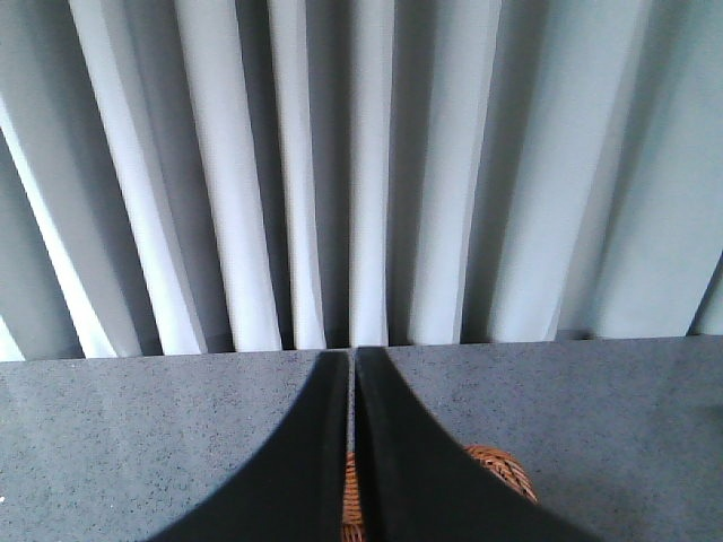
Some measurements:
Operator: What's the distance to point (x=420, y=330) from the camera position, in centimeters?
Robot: approx. 72.3 centimeters
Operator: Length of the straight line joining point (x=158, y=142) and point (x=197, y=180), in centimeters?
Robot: approx. 6.3 centimeters
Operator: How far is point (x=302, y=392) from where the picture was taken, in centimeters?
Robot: approx. 9.5 centimeters
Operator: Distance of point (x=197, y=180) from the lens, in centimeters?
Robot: approx. 61.7 centimeters
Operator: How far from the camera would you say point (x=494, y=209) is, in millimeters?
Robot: approx. 660 millimeters
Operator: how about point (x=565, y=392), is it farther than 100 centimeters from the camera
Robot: nope
